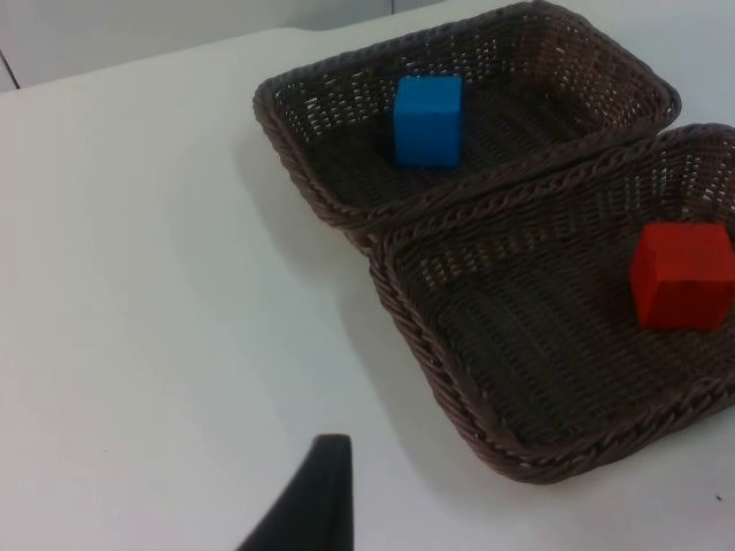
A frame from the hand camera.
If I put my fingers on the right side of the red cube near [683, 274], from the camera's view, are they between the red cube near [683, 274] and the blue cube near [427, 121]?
no
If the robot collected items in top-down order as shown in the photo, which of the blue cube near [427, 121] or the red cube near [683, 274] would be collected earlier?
the blue cube
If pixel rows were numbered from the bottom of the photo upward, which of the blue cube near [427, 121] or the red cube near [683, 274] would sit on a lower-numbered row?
the red cube
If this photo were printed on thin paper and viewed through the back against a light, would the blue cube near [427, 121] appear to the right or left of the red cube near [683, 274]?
right
